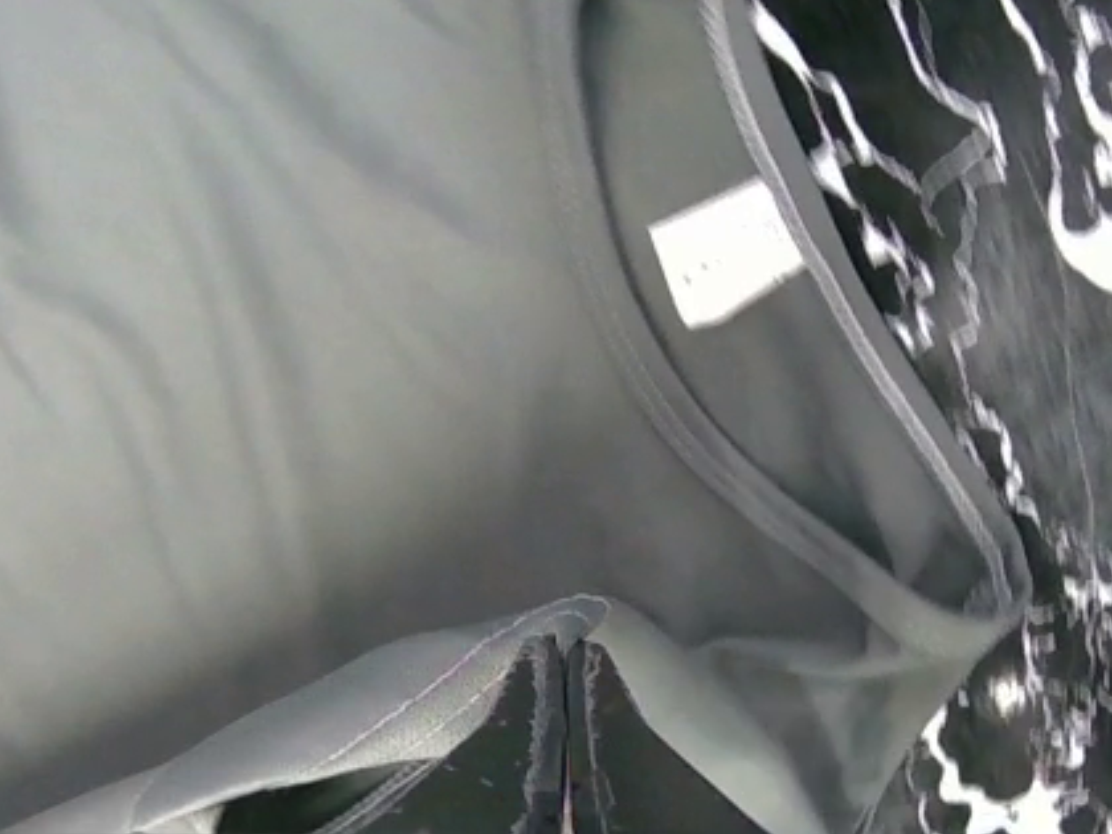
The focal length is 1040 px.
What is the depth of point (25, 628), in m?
0.339
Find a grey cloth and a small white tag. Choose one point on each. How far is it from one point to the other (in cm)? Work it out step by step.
Grey cloth: pixel (205, 337), depth: about 28.8 cm
Small white tag: pixel (729, 250), depth: about 24.9 cm
Offset across the image: about 14.1 cm
Depth offset = 28.8 - 24.9 = 3.9 cm
Total distance = sqrt(offset across the image^2 + depth offset^2) = sqrt(14.1^2 + 3.9^2) = 14.6 cm
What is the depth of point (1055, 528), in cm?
25.4
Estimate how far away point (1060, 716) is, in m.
0.270
